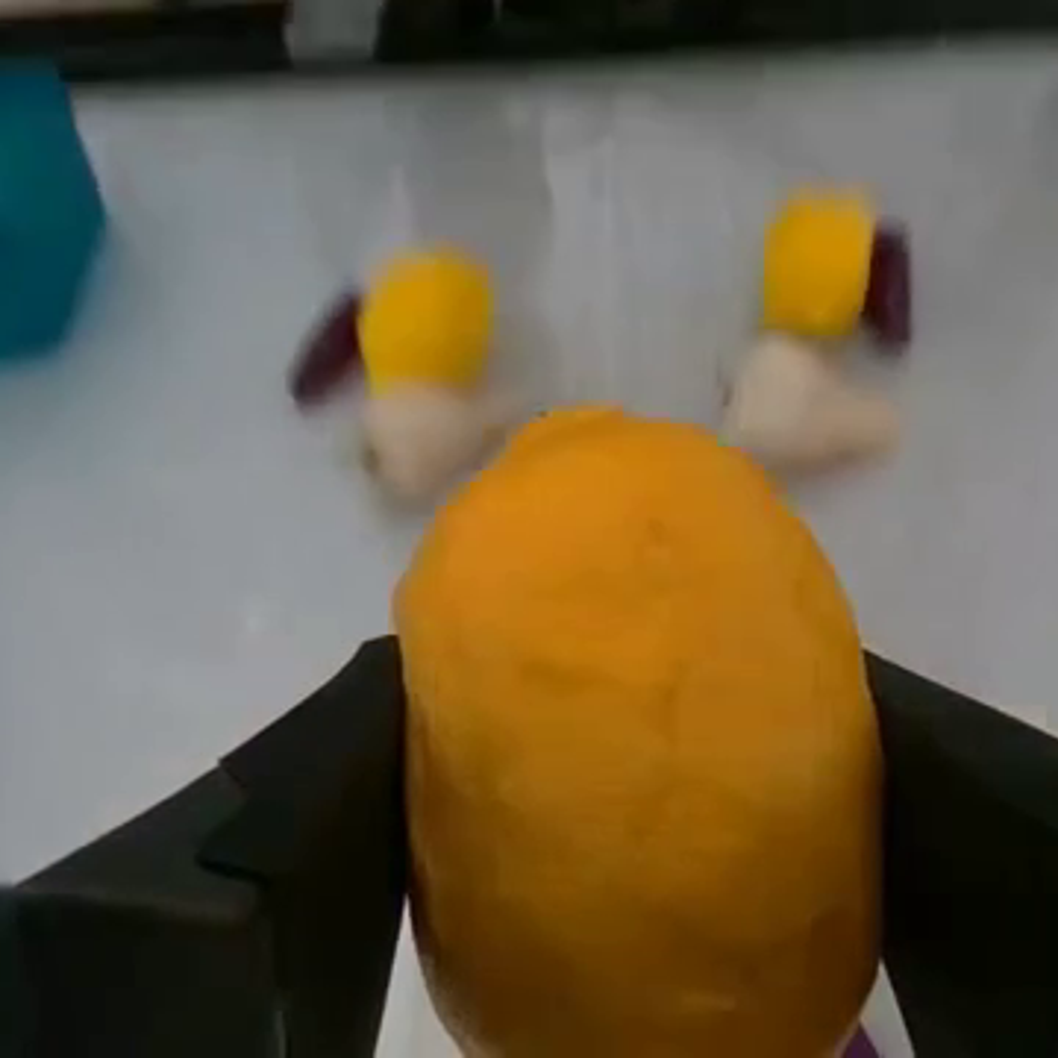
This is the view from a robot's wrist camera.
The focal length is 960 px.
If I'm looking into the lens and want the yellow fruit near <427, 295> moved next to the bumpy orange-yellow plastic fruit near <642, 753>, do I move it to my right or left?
Left

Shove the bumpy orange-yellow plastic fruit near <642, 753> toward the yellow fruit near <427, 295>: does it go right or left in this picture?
Left

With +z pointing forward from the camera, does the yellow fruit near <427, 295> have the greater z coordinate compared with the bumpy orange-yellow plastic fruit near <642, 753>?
Yes

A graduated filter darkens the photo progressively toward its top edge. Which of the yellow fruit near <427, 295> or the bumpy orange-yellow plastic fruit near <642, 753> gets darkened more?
The yellow fruit

